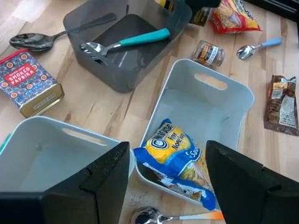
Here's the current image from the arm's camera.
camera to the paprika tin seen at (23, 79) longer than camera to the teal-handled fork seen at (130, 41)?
No
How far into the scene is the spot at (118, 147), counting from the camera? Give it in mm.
97 mm
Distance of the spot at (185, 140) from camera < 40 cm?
Yes
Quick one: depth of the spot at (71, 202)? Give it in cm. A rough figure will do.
4 cm
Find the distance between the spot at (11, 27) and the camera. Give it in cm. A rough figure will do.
36 cm
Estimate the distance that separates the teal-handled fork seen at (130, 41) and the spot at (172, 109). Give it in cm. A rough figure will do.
15 cm
